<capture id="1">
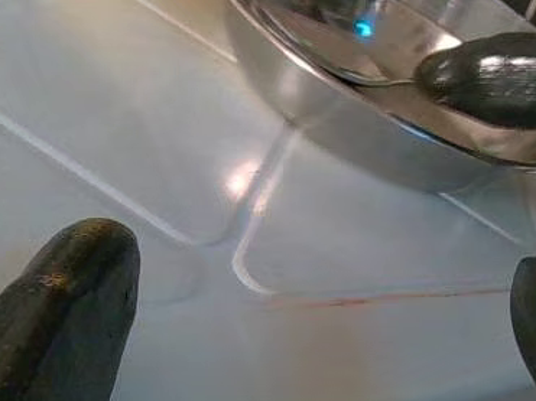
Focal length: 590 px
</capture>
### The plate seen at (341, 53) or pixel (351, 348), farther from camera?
The plate seen at (341, 53)

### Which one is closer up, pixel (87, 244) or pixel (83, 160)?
Pixel (87, 244)

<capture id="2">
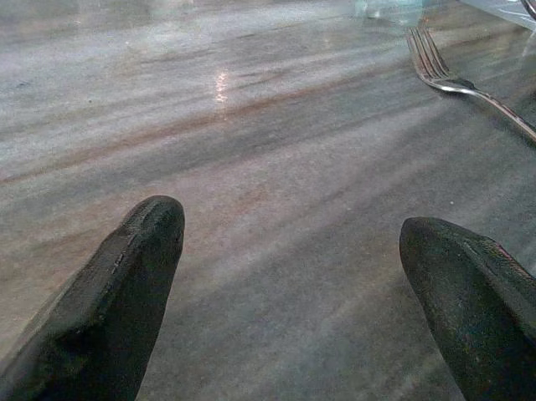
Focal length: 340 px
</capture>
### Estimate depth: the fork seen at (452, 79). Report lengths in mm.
181 mm

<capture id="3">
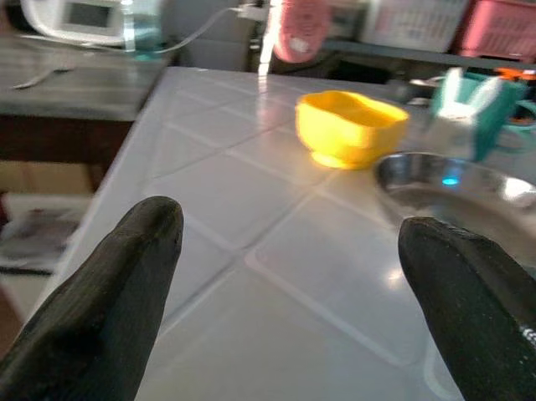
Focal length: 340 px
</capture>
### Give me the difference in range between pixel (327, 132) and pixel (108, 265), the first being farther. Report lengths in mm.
241 mm

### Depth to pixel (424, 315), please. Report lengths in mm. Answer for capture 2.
88 mm

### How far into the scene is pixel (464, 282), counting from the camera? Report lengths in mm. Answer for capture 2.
72 mm

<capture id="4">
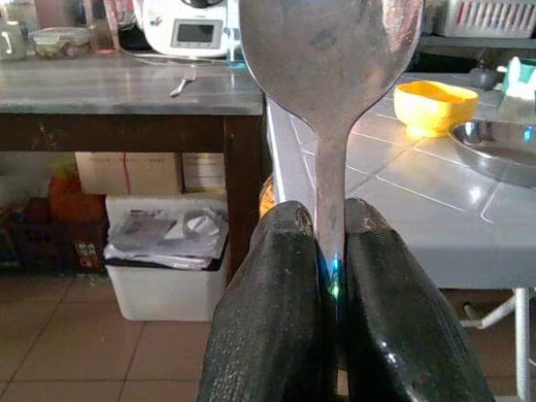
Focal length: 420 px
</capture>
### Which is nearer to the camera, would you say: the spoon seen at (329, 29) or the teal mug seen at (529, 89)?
The spoon

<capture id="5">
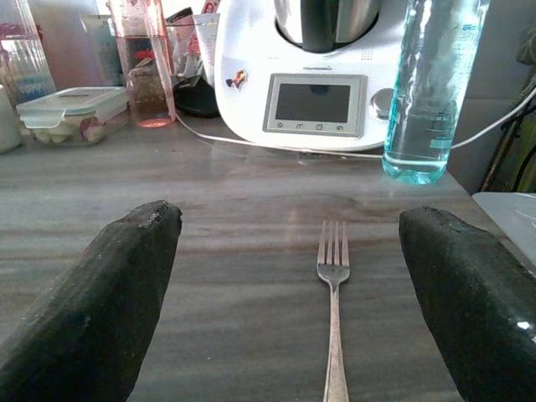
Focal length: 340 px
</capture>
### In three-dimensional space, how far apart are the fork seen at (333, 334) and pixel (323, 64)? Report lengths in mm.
351 mm

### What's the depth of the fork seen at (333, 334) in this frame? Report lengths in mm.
190 mm

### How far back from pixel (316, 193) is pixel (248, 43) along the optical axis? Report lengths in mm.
117 mm

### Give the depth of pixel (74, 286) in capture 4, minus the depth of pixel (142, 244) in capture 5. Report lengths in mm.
1293 mm

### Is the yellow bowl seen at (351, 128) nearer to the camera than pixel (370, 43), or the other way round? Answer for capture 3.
The yellow bowl seen at (351, 128)

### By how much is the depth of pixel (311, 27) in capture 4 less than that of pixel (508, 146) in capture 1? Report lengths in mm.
147 mm

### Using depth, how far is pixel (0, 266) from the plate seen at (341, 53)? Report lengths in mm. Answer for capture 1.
200 mm

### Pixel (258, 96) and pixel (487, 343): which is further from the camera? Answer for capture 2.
Pixel (258, 96)

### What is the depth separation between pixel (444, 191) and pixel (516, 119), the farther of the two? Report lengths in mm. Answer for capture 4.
157 mm

